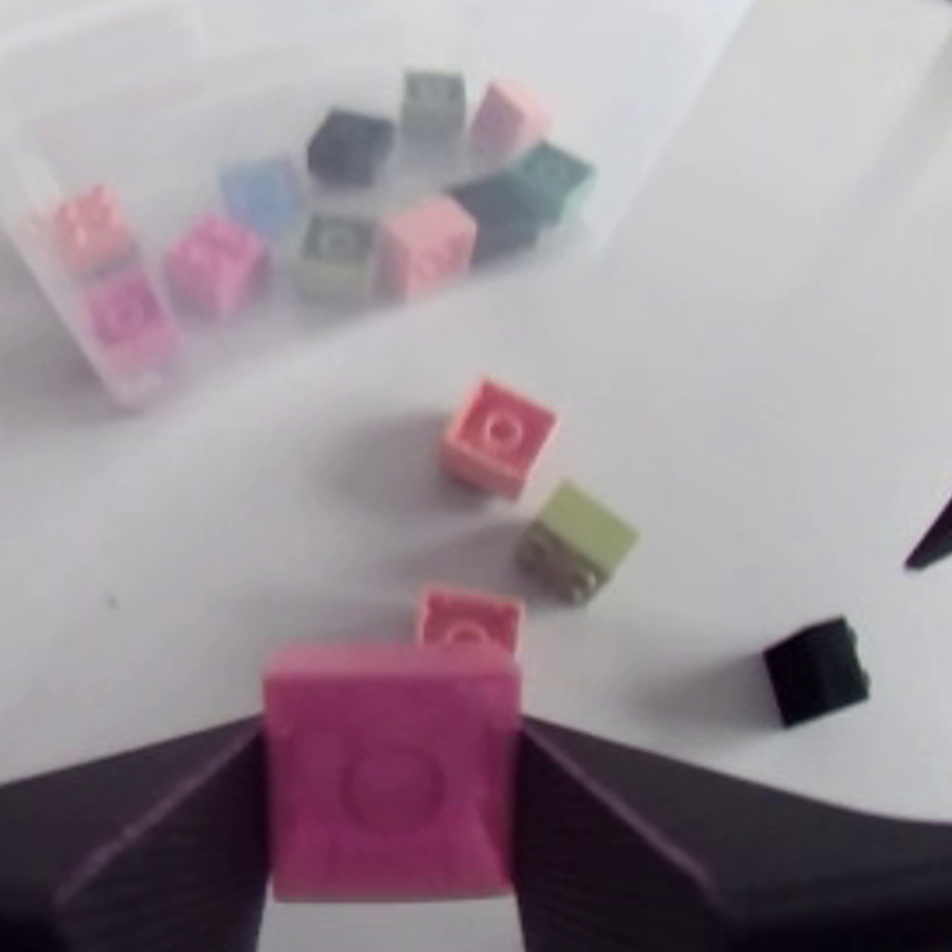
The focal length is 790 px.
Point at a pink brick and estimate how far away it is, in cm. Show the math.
Pixel: (498, 428)
Opposite edges: (451, 418), (536, 460)
Size in pixels = √((536 - 451)² + (460 - 418)²) = 95 px
True size ≈ 3.3 cm
Depth = focal length × true size / size in pixels = 790 × 3.3 / 95 = 27.4 cm
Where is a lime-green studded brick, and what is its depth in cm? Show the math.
Pixel: (575, 547)
Opposite edges: (538, 518), (615, 573)
Size in pixels = √((615 - 538)² + (573 - 518)²) = 95 px
True size ≈ 3.0 cm
Depth = focal length × true size / size in pixels = 790 × 3.0 / 95 = 24.9 cm
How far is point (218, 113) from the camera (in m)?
0.17
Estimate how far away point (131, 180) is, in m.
0.18
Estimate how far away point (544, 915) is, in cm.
8.2
